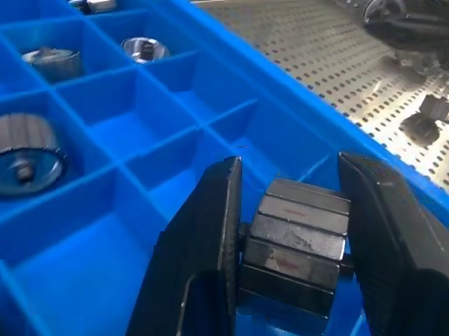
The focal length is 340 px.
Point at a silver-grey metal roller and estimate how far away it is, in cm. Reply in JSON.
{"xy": [23, 157], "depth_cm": 13.6}
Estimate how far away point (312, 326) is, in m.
0.073
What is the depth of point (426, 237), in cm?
6.2
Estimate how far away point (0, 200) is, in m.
0.142
